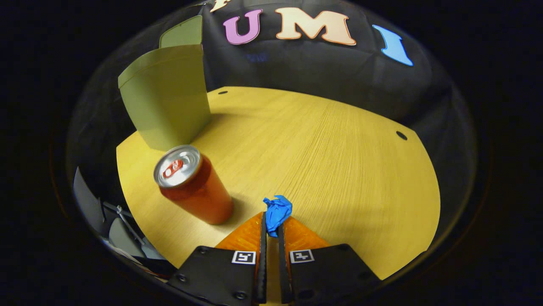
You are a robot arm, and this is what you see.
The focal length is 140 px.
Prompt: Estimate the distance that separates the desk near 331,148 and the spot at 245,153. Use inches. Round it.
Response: That's roughly 8in.

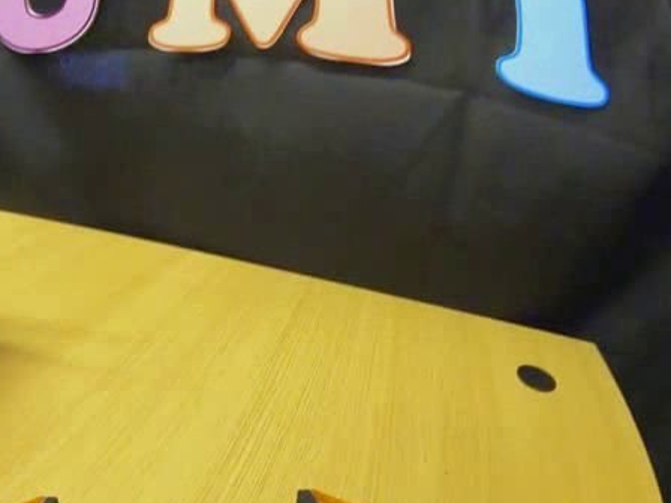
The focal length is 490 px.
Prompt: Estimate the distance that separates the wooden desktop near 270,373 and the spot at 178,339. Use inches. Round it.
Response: That's roughly 4in.

